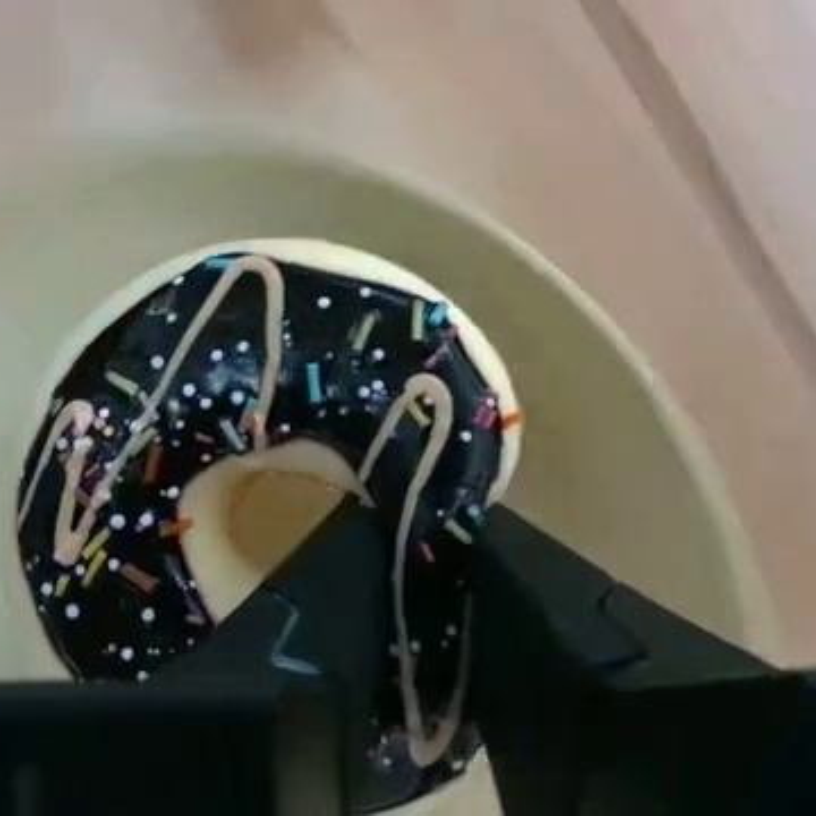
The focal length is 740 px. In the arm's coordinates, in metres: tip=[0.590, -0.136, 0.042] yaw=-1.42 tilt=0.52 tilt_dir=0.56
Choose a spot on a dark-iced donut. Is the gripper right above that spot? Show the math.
Dark-iced donut: at (261, 490)
Where the gripper would land: (429, 527)
Gap right in the image ≈ -0.022 m
Gap up in the image ≈ 0.005 m
Image right, in the arm's axes = (cos(yaw), sin(yaw)) = (cos(-1.42), sin(-1.42)) = (0.150, -0.989)
Image up, in the arm's axes = (-sin(yaw), cos(yaw)) = (0.989, 0.150)
Move = gap right × image right + gap up × image up = -0.022 × (0.150, -0.989) + 0.005 × (0.989, 0.150) = (0.002, 0.023) m
New position = tip + move = (0.590, -0.136) + (0.002, 0.023) = (0.592, -0.113) m
Length of the move = √(0.002² + 0.023²) = 0.023 m
Lined up (within 0.02 m)? 0.023 ≥ 0.02, so no
